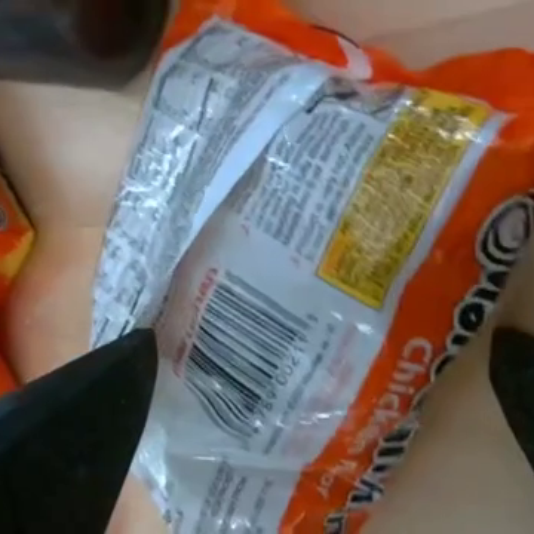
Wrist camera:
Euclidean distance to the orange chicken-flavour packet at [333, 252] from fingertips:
0.028 m
